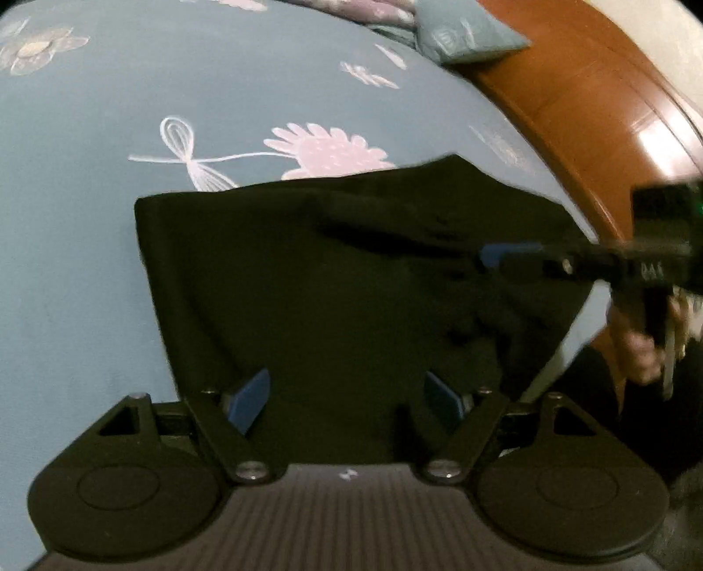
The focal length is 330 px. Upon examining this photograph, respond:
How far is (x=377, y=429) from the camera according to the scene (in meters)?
0.16

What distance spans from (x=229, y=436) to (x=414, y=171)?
30.9 cm

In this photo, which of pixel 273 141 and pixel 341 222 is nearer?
pixel 341 222

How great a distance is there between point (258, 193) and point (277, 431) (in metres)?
0.14

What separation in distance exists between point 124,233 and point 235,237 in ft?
0.23

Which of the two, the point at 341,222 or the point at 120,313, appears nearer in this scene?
the point at 120,313

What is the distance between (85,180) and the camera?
6.18 inches

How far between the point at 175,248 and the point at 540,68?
4.118ft

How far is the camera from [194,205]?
17.1cm

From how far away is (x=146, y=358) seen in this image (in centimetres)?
13.7

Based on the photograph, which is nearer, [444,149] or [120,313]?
[120,313]

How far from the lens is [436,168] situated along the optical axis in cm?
34.0

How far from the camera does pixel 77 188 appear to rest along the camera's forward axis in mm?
151

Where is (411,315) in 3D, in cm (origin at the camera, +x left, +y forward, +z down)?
(-4.2, 21.4, 1.2)

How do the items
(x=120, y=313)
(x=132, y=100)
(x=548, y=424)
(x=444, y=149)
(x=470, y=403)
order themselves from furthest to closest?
(x=444, y=149) → (x=132, y=100) → (x=120, y=313) → (x=470, y=403) → (x=548, y=424)

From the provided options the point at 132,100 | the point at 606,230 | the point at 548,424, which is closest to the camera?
the point at 548,424

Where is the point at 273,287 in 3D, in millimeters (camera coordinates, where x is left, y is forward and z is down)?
(42, 182, -5)

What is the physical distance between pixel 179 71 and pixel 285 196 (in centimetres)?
24.2

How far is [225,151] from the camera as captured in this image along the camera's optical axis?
23.0 centimetres

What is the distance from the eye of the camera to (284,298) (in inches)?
7.19

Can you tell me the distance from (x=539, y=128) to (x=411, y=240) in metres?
1.00

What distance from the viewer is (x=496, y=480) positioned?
5.5 cm

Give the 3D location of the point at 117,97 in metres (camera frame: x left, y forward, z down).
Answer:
(0.211, 0.202, -0.184)
